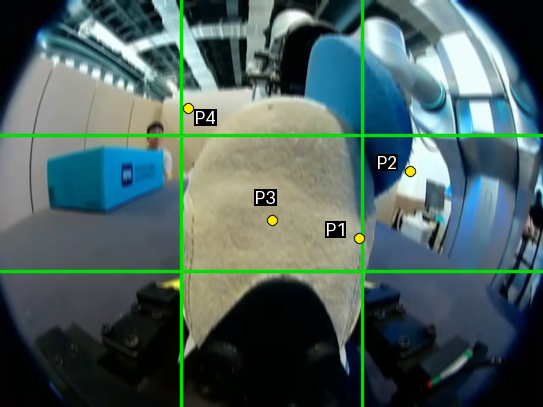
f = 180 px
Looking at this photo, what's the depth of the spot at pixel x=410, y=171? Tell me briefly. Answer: Depth: 8 ft.
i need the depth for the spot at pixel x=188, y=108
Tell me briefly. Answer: Roughly 7 ft.
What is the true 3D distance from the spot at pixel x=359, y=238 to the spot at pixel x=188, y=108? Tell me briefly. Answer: About 9 ft, straight-line.
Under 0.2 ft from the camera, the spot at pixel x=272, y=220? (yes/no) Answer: yes
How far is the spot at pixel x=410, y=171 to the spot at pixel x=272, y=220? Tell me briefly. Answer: Looks like 11 ft.
